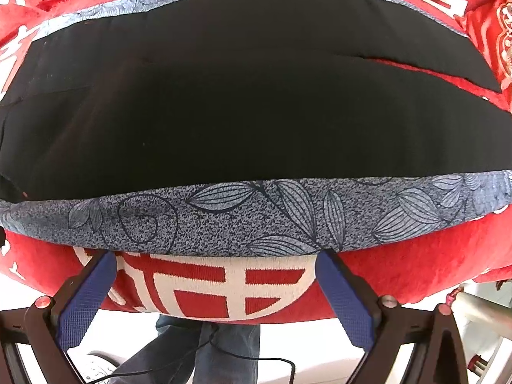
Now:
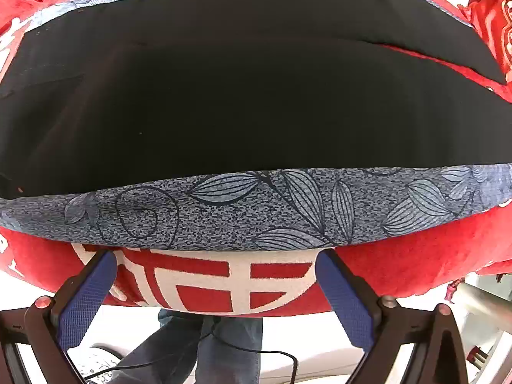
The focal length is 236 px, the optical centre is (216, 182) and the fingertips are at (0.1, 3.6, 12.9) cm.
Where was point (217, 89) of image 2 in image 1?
[217, 104]
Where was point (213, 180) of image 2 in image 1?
[210, 189]
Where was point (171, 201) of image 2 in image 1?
[171, 208]
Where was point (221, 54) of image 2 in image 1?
[221, 70]
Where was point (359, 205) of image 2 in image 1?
[350, 213]
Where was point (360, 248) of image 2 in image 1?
[352, 255]
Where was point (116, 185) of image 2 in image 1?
[119, 192]
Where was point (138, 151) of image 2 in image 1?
[141, 161]
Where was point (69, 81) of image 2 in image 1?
[77, 92]
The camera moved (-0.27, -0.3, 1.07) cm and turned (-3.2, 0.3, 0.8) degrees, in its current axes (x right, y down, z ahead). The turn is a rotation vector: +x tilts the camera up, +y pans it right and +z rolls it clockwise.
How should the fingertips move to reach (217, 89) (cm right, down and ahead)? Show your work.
Same point in image 1: (217, 104)
Lens distortion: small
Without the rotation = (217, 104) rotated by (3.2, -0.3, -0.8) degrees = (215, 89)
Shift in x = 215 − 217 = -2 px, too small to triangulate
Depth ≈ 17.9 cm
Right of the camera ≈ 0.1 cm
Down from the camera ≈ -7.5 cm
Offset = (right, down, depth) − fingertips = (0.1, -7.5, 17.9) − (0.1, 3.6, 12.9) = (0.0, -11.1, 5.0) cm
Between the fingers? no
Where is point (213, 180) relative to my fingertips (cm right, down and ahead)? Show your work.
Same point in image 1: (210, 189)
Lens distortion: small
Without the rotation = (210, 189) rotated by (3.2, -0.3, -0.8) degrees = (209, 176)
Shift in x = 209 − 213 = -4 px, too small to triangulate
Depth ≈ 15.7 cm
Right of the camera = (x − centre x) × depth ÷ focal length = (213 − 216) × 15.7 ÷ 236 = -0.2 cm
Down from the camera = (y − centre y) × depth ÷ focal length = (180 − 182) × 15.7 ÷ 236 = -0.1 cm
Offset = (right, down, depth) − fingertips = (-0.2, -0.1, 15.7) − (0.1, 3.6, 12.9) = (-0.3, -3.7, 2.8) cm
Between the fingers? no
